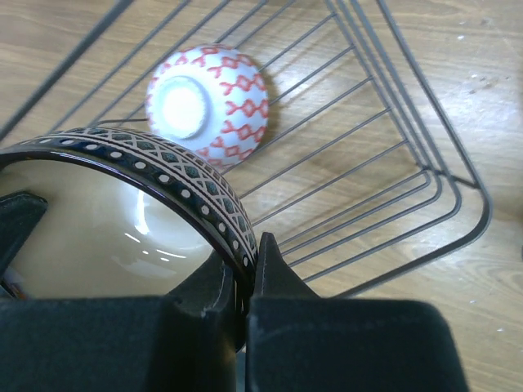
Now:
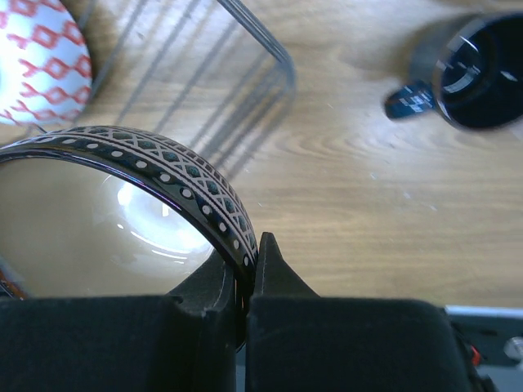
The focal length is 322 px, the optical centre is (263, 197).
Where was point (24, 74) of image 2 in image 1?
[222, 131]
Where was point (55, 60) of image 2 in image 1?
[247, 126]
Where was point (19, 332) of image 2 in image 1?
on the gripper
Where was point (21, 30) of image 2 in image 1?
[237, 100]
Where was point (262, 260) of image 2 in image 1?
on the gripper
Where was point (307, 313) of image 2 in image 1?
on the gripper
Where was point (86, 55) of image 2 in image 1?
[264, 126]
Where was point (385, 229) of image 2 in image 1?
[467, 355]
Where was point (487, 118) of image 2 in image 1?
out of view
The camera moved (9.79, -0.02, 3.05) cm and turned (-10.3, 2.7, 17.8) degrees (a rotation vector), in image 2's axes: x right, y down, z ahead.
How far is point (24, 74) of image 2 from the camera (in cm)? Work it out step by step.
Same point in image 1: (222, 131)
Lens distortion: small
Without the rotation = (222, 131) rotated by (10.3, -2.7, -17.8) degrees = (175, 87)
Disparity in x = 175 - 24 = 151 px
Pixels from centre = 175 - 263 = -88 px
Depth = (focal length * move right - pixels from centre * move ahead) / disparity = (322 * 9.79 - (-88) * 3.05) / 151 = (3152.38 - (-268.4)) / 151 = 3420.78 / 151 = 22.7 cm
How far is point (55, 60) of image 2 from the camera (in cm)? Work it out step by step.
Same point in image 1: (247, 126)
Lens distortion: small
Without the rotation = (247, 126) rotated by (10.3, -2.7, -17.8) degrees = (199, 74)
Disparity in x = 199 - 55 = 144 px
Pixels from centre = 199 - 263 = -64 px
Depth = (focal length * move right - pixels from centre * move ahead) / disparity = (322 * 9.79 - (-64) * 3.05) / 144 = (3152.38 - (-195.2)) / 144 = 3347.58 / 144 = 23.2 cm
